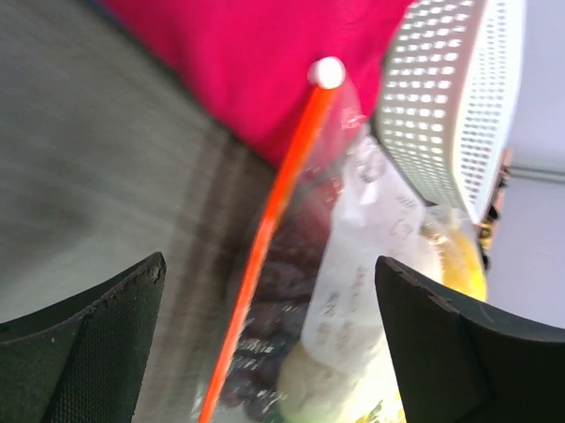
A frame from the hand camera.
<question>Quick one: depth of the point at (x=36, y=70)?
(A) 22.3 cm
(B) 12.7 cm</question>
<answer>B</answer>
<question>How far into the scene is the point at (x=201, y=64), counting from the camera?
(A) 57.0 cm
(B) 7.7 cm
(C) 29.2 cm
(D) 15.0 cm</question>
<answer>D</answer>
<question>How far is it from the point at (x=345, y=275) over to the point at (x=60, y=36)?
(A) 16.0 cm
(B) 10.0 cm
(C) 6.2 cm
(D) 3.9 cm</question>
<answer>A</answer>
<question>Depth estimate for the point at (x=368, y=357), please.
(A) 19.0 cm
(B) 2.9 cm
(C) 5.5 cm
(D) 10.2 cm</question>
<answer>A</answer>
